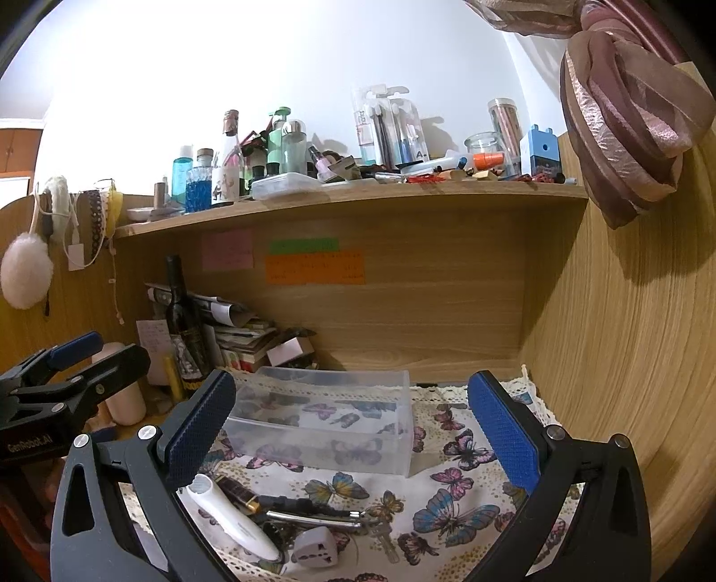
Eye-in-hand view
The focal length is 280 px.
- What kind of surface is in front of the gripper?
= It is a desk covered with a pale cloth that has a butterfly print and a lacy edge.
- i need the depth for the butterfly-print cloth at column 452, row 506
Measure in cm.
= 23.1
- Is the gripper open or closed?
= The gripper is open, with its two jaws spread wide apart.
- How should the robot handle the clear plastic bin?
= It should grip one of the bin's thin walls gently and keep it level, so that the plastic doesn't crack or tip.
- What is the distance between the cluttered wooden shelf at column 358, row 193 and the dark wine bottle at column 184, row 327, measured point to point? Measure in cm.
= 36.1
